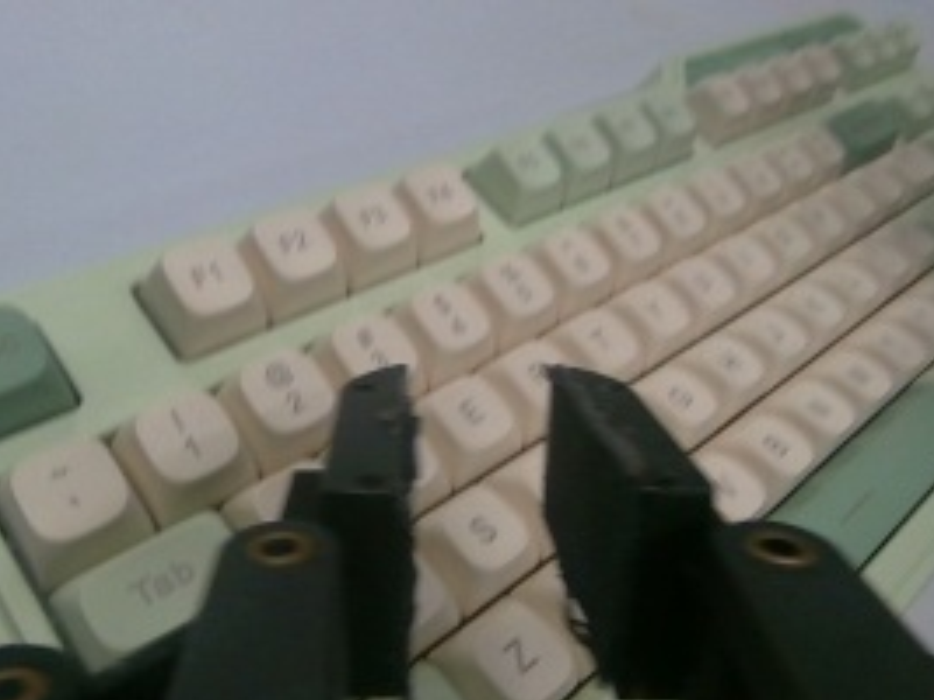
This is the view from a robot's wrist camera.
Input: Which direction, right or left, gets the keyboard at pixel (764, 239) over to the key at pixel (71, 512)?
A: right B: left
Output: B
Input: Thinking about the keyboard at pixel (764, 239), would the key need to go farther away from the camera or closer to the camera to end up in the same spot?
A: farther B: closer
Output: A
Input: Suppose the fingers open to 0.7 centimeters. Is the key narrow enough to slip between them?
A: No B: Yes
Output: A
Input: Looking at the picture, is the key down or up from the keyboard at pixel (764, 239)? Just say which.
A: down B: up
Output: A
